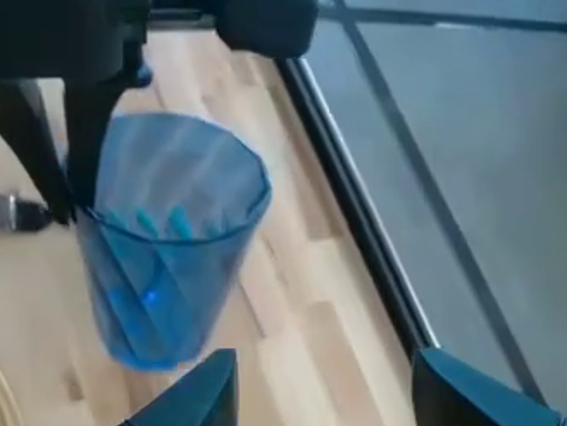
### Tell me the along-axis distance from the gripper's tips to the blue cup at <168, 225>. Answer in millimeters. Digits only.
155

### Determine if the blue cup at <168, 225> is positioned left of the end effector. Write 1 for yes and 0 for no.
1

